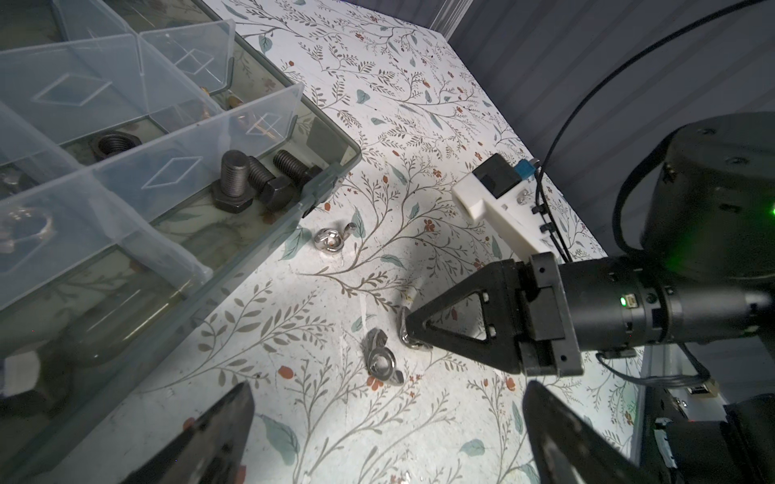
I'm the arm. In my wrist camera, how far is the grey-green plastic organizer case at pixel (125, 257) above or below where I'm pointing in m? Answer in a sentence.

The gripper-frame vertical offset from the gripper line to the grey-green plastic organizer case at pixel (125, 257) comes out to 0.012 m up.

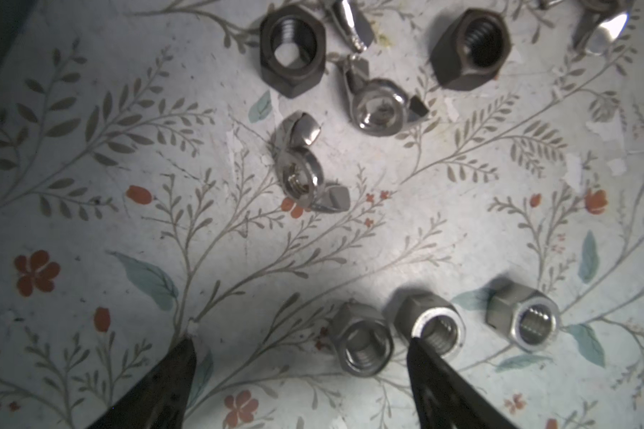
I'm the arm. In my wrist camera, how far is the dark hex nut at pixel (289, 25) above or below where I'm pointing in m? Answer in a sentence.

The gripper-frame vertical offset from the gripper line to the dark hex nut at pixel (289, 25) comes out to 0.105 m up.

